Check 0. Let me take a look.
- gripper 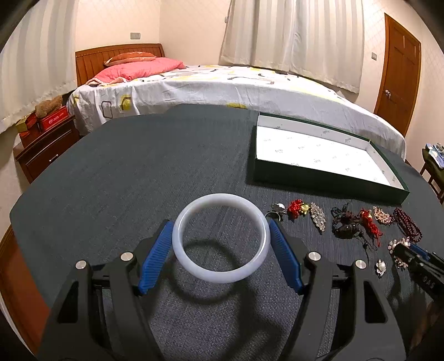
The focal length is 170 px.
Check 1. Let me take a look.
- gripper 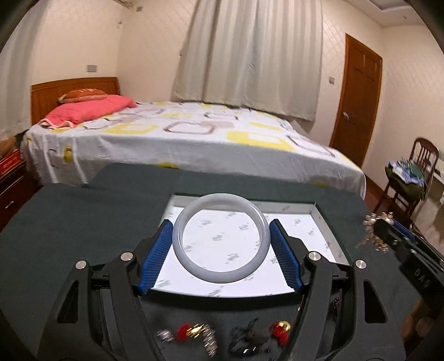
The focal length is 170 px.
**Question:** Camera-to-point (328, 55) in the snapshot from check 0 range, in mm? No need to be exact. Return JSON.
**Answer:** {"estimate_mm": 1214}

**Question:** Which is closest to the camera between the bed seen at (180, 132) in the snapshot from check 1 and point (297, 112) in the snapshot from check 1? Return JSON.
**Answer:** {"estimate": "bed seen at (180, 132) in the snapshot from check 1"}

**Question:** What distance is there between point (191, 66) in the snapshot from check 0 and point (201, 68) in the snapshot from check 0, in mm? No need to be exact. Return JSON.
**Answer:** {"estimate_mm": 529}

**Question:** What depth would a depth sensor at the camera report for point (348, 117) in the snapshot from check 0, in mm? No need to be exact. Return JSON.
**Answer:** {"estimate_mm": 496}

